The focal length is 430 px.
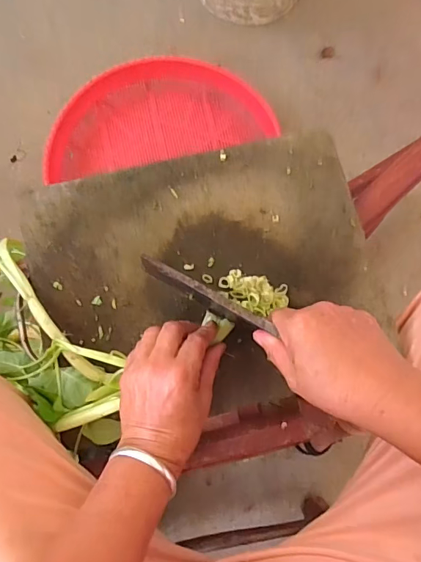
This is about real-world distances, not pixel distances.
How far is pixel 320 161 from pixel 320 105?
1.689ft

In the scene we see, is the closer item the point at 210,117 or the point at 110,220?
the point at 110,220

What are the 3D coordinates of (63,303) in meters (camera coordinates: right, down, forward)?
(-0.154, 0.023, 0.454)

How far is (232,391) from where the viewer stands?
0.444m

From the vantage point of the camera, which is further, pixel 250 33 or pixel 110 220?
pixel 250 33

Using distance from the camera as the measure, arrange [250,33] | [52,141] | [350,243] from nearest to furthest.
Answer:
[350,243] → [52,141] → [250,33]

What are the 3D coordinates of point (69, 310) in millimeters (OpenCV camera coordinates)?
(-148, 31, 452)

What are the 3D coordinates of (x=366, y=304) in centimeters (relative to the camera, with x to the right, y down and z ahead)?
(16.3, 2.5, 45.3)

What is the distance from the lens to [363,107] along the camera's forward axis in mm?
929

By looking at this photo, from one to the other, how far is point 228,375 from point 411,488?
0.194 metres

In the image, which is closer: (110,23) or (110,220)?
(110,220)

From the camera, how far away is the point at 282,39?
97.9 cm

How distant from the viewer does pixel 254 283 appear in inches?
17.62

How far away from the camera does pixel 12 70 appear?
0.965 metres

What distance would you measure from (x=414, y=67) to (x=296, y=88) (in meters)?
0.266

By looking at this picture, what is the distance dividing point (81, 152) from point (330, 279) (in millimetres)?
652

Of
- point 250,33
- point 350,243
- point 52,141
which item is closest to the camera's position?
point 350,243

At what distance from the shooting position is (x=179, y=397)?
1.177ft

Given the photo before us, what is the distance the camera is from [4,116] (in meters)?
0.945

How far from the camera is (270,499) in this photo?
775mm

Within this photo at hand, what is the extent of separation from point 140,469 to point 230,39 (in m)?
0.954

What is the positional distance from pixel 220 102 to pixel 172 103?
104 mm

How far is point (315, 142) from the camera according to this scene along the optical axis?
1.619 feet
